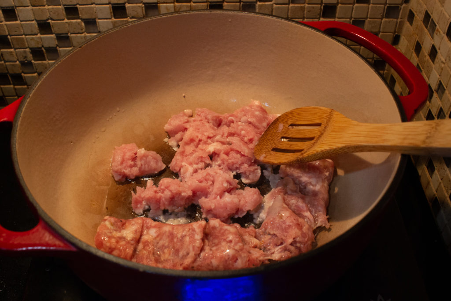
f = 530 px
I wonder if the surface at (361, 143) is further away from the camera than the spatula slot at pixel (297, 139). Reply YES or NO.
NO.
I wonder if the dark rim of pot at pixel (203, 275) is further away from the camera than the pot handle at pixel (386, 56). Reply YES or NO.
NO.
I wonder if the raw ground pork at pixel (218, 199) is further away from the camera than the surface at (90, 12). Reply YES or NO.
NO.
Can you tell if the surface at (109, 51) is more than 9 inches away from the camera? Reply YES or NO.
YES.
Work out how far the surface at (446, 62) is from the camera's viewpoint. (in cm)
Looks like 41.9 centimeters.
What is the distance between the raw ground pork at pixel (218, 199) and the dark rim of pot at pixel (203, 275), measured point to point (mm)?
That's roughly 104 millimeters.
